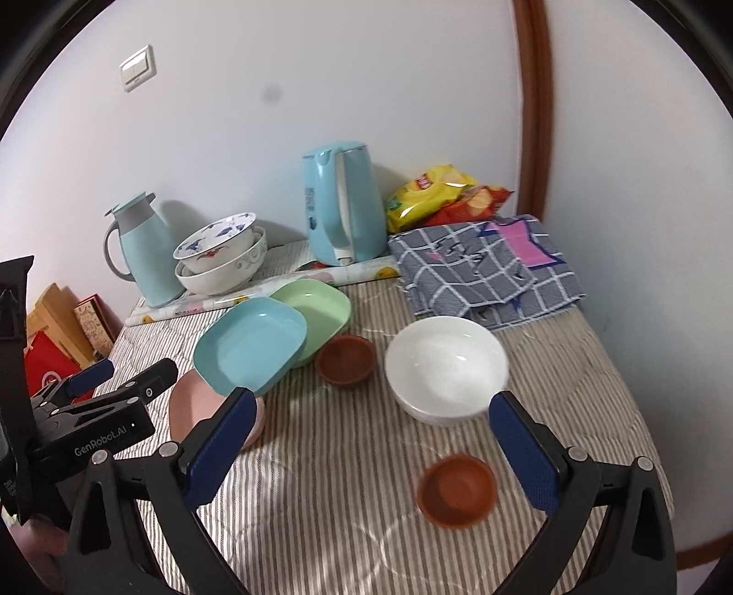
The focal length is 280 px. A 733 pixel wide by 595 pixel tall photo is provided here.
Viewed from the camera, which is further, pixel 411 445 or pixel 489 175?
pixel 489 175

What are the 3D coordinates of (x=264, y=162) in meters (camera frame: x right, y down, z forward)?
(-0.221, -0.304, 0.487)

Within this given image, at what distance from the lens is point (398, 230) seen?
50.9 cm

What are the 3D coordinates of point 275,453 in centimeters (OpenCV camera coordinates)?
(-10.8, 15.8, 27.2)

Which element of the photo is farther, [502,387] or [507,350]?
[507,350]

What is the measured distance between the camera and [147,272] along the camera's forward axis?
44.3cm

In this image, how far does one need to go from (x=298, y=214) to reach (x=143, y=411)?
1.785ft

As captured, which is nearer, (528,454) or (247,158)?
(528,454)

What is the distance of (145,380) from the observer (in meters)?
0.128

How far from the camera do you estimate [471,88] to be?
16.50 inches

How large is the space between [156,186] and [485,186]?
695 millimetres

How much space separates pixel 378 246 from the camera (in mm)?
488

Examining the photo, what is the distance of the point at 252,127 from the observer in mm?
432

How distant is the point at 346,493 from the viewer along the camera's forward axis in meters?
0.237

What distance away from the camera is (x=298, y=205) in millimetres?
563

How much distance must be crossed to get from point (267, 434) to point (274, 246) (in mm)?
448

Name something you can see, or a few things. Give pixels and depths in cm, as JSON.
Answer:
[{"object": "white bowl", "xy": [446, 365], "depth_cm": 31.0}]

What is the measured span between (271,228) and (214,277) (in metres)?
0.217
